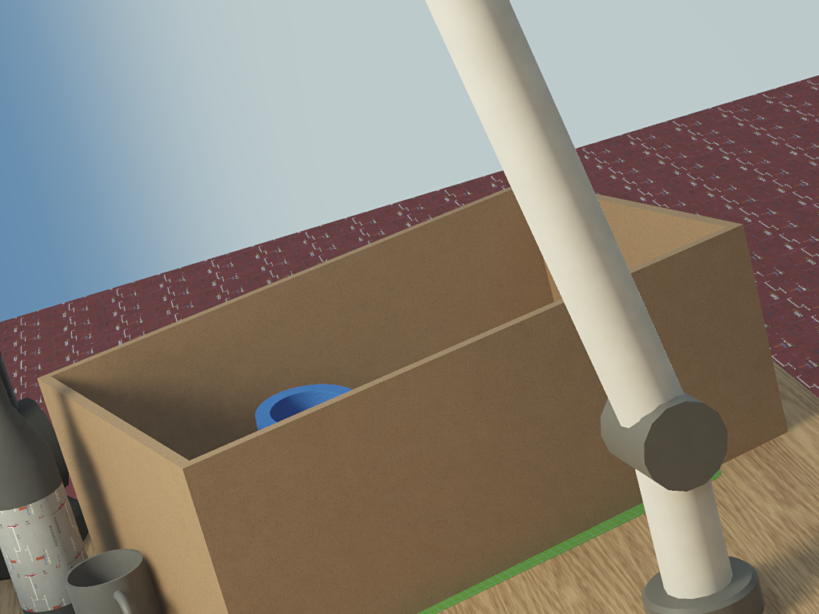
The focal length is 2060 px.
how far between the surface at 384,255 and the surface at 216,468
[a] 1.45 metres
[b] 0.88 metres
[c] 0.54 metres
[d] 2.39 metres
Answer: [c] 0.54 metres
Along the viewing direction, how far away is the surface at 384,255?
[a] 1.43 metres
[b] 2.23 metres
Answer: [b] 2.23 metres
Tell me the distance from the camera to the surface at 172,400.
[a] 9.94 metres
[b] 2.14 metres
[c] 4.61 metres
Answer: [b] 2.14 metres
For this image, determine the depth of the surface at 445,588.
[a] 1.87 metres
[b] 3.76 metres
Answer: [a] 1.87 metres
How far back from the lens is the surface at 729,287?
[a] 0.93 metres
[b] 1.97 metres
Answer: [b] 1.97 metres
